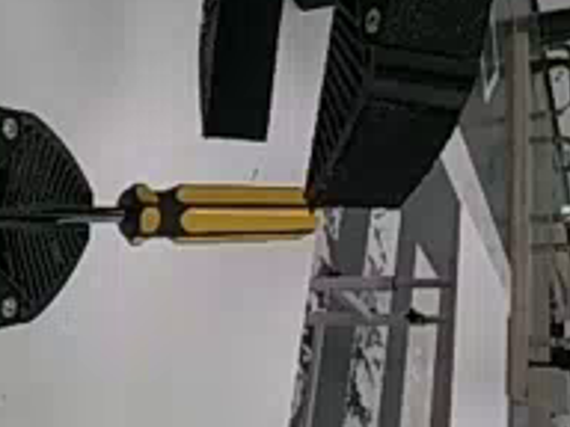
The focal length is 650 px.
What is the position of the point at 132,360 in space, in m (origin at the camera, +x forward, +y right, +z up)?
(0.423, -0.100, -0.096)

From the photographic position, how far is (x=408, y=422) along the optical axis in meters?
3.359

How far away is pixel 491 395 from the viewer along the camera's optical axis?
1513mm

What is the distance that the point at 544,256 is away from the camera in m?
7.572

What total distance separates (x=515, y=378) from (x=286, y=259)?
20.392ft

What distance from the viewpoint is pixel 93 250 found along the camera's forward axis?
0.399 m

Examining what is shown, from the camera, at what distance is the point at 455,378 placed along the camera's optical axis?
1213mm

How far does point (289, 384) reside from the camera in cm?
61.6

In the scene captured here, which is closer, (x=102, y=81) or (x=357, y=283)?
(x=102, y=81)

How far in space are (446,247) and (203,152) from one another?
4.003 meters

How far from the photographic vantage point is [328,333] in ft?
8.286

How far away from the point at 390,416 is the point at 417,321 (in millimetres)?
1508

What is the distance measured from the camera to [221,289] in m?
0.522

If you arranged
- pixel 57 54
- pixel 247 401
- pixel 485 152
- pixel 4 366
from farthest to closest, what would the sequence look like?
1. pixel 485 152
2. pixel 247 401
3. pixel 57 54
4. pixel 4 366

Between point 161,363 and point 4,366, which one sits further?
point 161,363

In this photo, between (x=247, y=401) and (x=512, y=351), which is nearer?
(x=247, y=401)

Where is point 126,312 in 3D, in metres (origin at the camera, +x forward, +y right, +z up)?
(0.420, -0.103, -0.065)

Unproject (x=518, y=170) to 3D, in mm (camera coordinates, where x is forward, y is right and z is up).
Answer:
(7175, 2603, 480)

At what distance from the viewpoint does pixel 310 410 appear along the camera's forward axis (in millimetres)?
2338

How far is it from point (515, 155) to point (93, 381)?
24.393 feet

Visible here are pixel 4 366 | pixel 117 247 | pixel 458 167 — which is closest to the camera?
pixel 4 366

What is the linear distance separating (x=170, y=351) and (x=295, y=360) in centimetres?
19.6

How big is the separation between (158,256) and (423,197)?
3596mm
